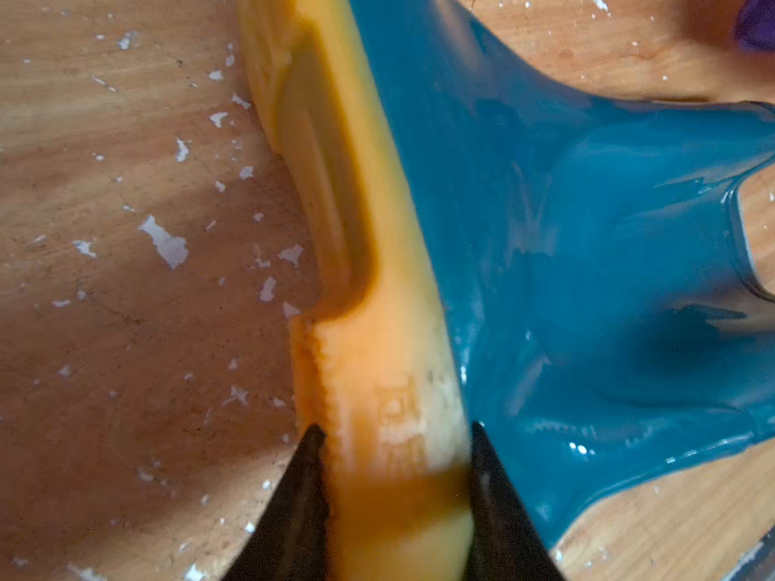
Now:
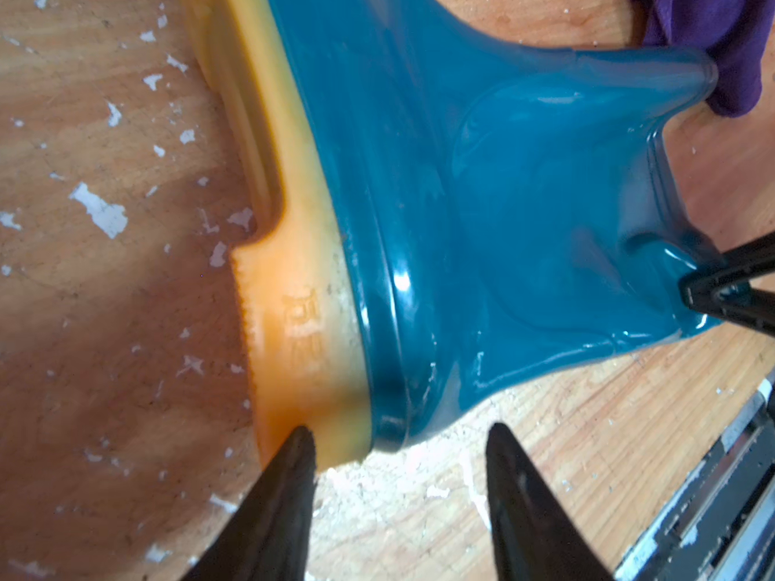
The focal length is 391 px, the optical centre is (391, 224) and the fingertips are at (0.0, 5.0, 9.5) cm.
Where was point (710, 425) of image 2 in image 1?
[771, 504]
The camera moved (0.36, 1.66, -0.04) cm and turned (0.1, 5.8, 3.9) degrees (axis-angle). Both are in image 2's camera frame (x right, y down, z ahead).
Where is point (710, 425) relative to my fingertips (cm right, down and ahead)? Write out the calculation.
Match in image 1: (771, 504)
Lens distortion: small, but non-square pixels can throw off triangulation
Depth ≈ 22.8 cm
Right of the camera ≈ 18.6 cm
Down from the camera ≈ 11.1 cm
Offset = (right, down, depth) − fingertips = (18.6, 11.1, 22.8) − (0.0, 5.0, 9.5) = (18.6, 6.1, 13.3) cm
Would the fingertips close on that exact spot? no
